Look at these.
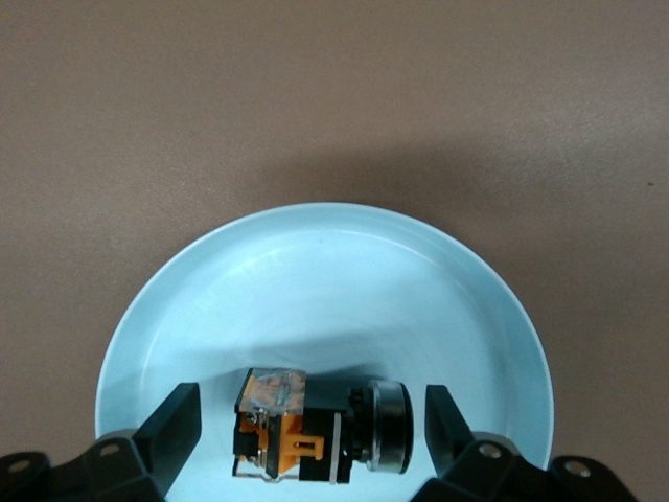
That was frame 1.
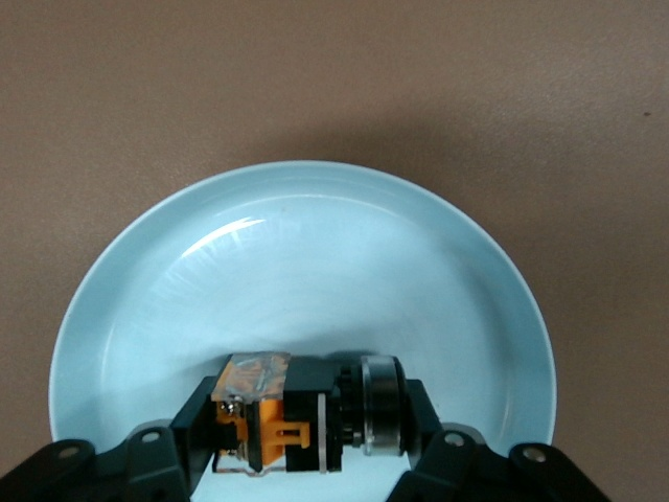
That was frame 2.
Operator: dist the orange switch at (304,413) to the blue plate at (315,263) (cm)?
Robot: Somewhere around 5.3 centimeters.
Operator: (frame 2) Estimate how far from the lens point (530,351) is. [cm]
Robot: Somewhere near 15.4 centimeters.
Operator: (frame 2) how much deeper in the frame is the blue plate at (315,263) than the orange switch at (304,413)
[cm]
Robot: Around 2.1 centimeters deeper.
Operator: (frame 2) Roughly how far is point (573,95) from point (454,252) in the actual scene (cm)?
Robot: Roughly 7.7 centimeters.
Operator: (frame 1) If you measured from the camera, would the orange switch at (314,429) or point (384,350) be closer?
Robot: The orange switch at (314,429) is closer.
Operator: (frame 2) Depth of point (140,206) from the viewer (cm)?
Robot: Close to 15.4 centimeters.
